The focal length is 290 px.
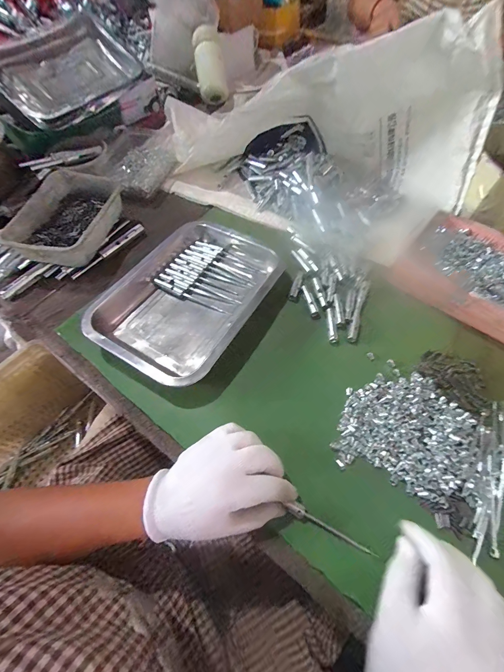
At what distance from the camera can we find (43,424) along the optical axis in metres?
0.919

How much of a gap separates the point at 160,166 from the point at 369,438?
61.2 cm

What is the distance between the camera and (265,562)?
1.251 feet

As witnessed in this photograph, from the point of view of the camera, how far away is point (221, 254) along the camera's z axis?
473mm

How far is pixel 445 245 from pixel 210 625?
0.587 metres

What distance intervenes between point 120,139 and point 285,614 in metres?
0.849

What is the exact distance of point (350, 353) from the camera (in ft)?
1.268

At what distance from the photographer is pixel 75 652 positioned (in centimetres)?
18.6

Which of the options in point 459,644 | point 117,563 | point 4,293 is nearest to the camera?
point 459,644

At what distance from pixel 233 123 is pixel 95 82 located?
1.402ft

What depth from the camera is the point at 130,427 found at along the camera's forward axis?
47.1cm

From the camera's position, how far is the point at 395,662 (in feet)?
0.659

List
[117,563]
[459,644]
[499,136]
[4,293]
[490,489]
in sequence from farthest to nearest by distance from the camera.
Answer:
[499,136] > [4,293] > [117,563] > [490,489] > [459,644]

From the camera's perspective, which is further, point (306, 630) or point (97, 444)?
point (97, 444)

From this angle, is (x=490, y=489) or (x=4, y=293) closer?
(x=490, y=489)

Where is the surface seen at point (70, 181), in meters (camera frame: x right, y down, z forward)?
(-0.332, -0.282, 0.538)

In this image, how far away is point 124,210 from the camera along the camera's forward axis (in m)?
0.530

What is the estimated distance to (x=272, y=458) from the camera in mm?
284

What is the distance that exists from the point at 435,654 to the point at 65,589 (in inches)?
10.57

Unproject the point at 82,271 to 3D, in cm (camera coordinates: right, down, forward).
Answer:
(-27.1, -10.3, 47.0)

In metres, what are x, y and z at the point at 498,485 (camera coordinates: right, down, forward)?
(0.247, 0.150, 0.295)

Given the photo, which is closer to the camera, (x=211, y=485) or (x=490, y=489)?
(x=211, y=485)

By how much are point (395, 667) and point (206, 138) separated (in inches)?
27.45
